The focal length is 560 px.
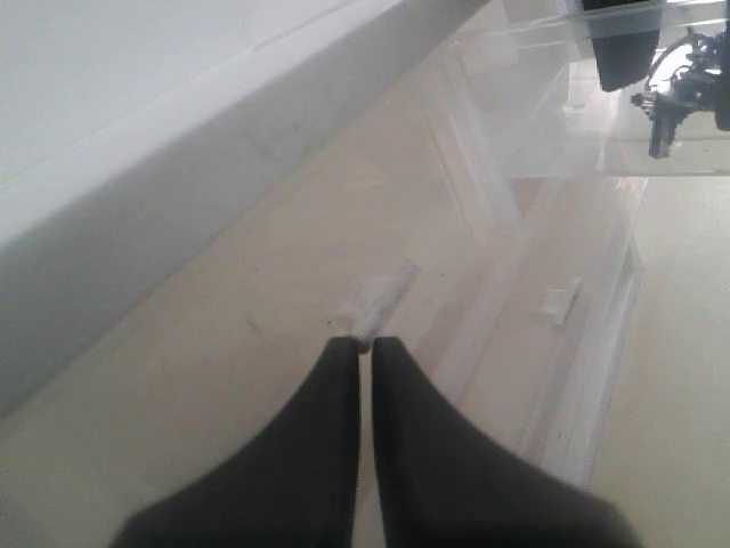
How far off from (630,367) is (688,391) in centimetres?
3.5

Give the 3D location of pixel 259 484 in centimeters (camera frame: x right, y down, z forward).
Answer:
(-1.1, 2.6, 6.3)

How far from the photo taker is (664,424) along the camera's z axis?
11.51 inches

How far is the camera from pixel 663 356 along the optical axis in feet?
1.076

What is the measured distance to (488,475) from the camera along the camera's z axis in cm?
6.3

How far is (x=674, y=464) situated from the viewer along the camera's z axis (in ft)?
0.896

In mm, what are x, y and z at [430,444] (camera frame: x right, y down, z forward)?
(9, 25, 72)

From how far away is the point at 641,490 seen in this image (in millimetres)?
270

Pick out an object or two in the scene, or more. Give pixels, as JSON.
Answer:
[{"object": "keys", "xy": [673, 98]}, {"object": "white tab handle", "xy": [383, 296]}]

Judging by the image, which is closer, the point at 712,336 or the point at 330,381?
the point at 330,381

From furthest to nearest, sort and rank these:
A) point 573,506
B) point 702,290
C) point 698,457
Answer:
point 702,290
point 698,457
point 573,506

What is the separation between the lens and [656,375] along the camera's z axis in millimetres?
320

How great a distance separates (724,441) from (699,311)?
0.314 ft

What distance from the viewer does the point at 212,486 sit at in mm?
63

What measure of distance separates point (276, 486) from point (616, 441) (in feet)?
0.933

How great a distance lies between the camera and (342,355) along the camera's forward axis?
0.103 m

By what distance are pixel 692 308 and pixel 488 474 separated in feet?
1.116

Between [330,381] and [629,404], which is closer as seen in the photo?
[330,381]
